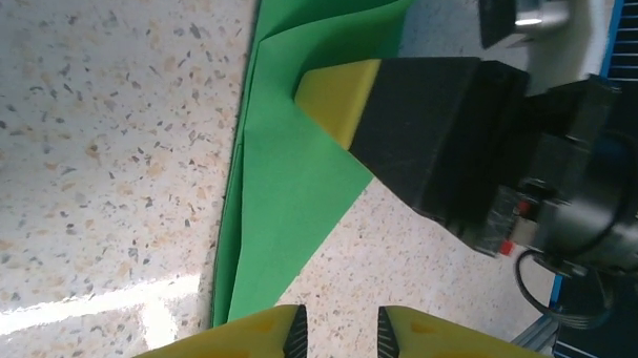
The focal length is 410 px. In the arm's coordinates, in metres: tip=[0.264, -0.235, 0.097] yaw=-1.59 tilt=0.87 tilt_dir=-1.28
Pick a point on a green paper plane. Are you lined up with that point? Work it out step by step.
Green paper plane: at (300, 165)
Where the gripper would land if lowered straight down: (171, 232)
Gap right in the image ≈ 0.062 m
Gap up in the image ≈ 0.015 m
Image right, in the arm's axes = (cos(yaw), sin(yaw)) = (cos(-1.59), sin(-1.59)) = (-0.019, -1.000)
Image up, in the arm's axes = (-sin(yaw), cos(yaw)) = (1.000, -0.019)
Move = gap right * image right + gap up * image up = 0.062 * (-0.019, -1.000) + 0.015 * (1.000, -0.019) = (0.014, -0.062) m
Target = tip + move = (0.264, -0.235) + (0.014, -0.062) = (0.278, -0.297) m
Length of the move = sqrt(0.014^2 + (-0.062)^2) = 0.064 m
Lined up (within 0.02 m)? 0.064 >= 0.02, so no
